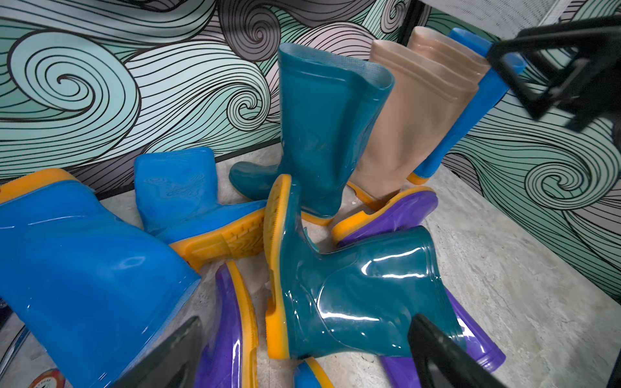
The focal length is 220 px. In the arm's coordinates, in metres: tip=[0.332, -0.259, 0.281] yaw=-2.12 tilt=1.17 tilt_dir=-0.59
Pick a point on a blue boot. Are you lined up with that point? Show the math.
Blue boot: at (208, 231)
Spot straight below the gripper: (288, 371)
Gap right in the image ≈ -0.135 m
Gap up in the image ≈ 0.160 m
Image right, in the arm's axes = (cos(yaw), sin(yaw)) = (cos(-2.12), sin(-2.12)) = (-0.522, -0.853)
Image up, in the arm's axes = (-sin(yaw), cos(yaw)) = (0.853, -0.522)
Move = gap right × image right + gap up × image up = -0.135 × (-0.522, -0.853) + 0.160 × (0.853, -0.522) = (0.207, 0.032) m
Target = tip + move = (0.332, -0.259) + (0.207, 0.032) = (0.539, -0.227) m
Distance to move = √(0.207² + 0.032²) = 0.209 m
Lined up (within 0.02 m)? 0.209 ≥ 0.02, so no
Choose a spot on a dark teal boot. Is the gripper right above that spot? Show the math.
Dark teal boot: at (346, 301)
Spot straight below the gripper: (288, 371)
Gap right in the image ≈ 0.074 m
Gap up in the image ≈ 0.069 m
Image right, in the arm's axes = (cos(yaw), sin(yaw)) = (cos(-2.12), sin(-2.12)) = (-0.522, -0.853)
Image up, in the arm's axes = (-sin(yaw), cos(yaw)) = (0.853, -0.522)
Move = gap right × image right + gap up × image up = 0.074 × (-0.522, -0.853) + 0.069 × (0.853, -0.522) = (0.020, -0.099) m
Target = tip + move = (0.332, -0.259) + (0.020, -0.099) = (0.352, -0.358) m
Distance to move = √(0.020² + (-0.099)²) = 0.101 m
Lined up (within 0.02 m)? 0.101 ≥ 0.02, so no
